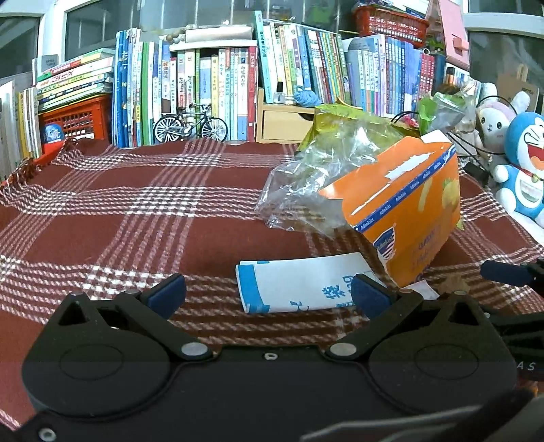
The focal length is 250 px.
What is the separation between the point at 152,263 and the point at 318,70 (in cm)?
58.8

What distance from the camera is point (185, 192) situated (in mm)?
318

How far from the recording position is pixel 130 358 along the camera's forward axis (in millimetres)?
50

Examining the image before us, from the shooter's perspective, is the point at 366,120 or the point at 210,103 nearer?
the point at 366,120

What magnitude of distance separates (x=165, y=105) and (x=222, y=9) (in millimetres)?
431

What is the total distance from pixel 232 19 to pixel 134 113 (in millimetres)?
464

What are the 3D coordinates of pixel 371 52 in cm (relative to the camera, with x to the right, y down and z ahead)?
(24.6, -40.1, 49.6)

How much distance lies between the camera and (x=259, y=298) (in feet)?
0.591

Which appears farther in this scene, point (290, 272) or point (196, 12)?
point (196, 12)

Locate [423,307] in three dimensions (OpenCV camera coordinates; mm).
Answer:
(57, 34, 78)

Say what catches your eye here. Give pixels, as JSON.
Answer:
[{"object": "crumpled clear plastic bag", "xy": [306, 183]}, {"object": "blue plush toy", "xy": [524, 163]}]

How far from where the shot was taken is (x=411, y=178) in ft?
0.542

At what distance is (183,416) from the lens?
0.036m

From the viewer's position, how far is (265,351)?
6.1 centimetres

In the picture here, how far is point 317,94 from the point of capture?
0.593m

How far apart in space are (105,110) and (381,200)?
0.608 metres

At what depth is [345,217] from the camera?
0.157m

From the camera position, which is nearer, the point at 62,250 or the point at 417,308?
the point at 417,308
